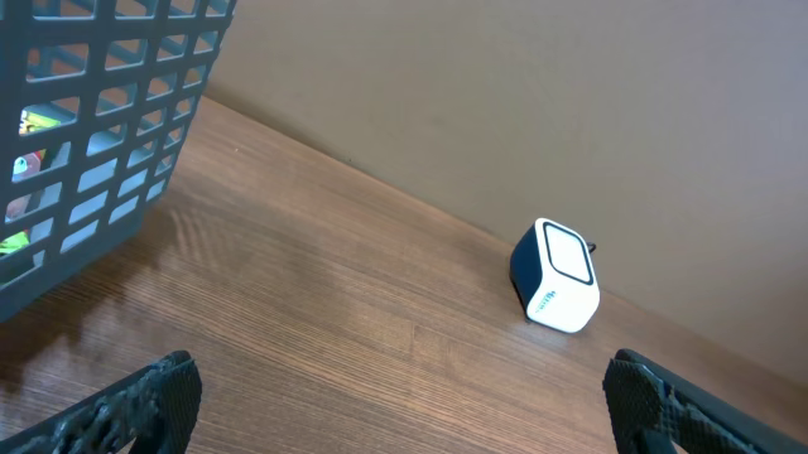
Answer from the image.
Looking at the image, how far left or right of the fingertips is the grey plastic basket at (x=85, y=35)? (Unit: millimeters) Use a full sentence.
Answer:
Measured sideways from the fingers, the position of the grey plastic basket at (x=85, y=35) is 118 millimeters to the left.
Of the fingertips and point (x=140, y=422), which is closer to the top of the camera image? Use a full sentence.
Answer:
The fingertips are nearer the top of the camera image than point (x=140, y=422).
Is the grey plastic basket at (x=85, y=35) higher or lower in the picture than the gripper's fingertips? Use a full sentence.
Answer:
In the picture, the grey plastic basket at (x=85, y=35) appears higher than the gripper's fingertips.
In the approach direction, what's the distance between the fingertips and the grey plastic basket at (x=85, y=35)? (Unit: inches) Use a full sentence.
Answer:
In the gripper's forward direction, the gap from the tips to the grey plastic basket at (x=85, y=35) measures 3.8 inches.
